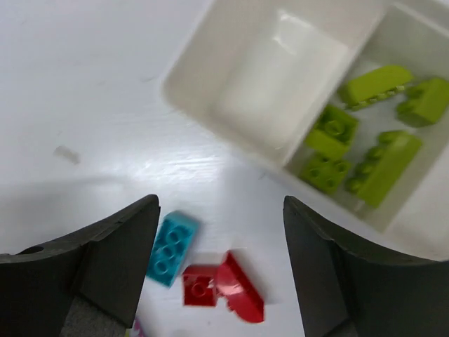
1. Which side of the frame must the lime green lego seen at (x=386, y=161) be shifted toward so it is in line with the gripper? Return JSON.
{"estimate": "left"}
2. Direction check: does moving the lime green lego seen at (x=386, y=161) to the small red lego seen at (x=200, y=291) mean going left or right in the image? Return JSON.
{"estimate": "left"}
3. To reach the small red lego seen at (x=200, y=291), which vertical direction in the picture must the lime green lego seen at (x=386, y=161) travel? Return JSON.
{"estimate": "down"}
4. Does moving the gripper forward 4 inches result in the fingertips stopping short of the lime green lego seen at (x=386, y=161)? Return JSON.
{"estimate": false}
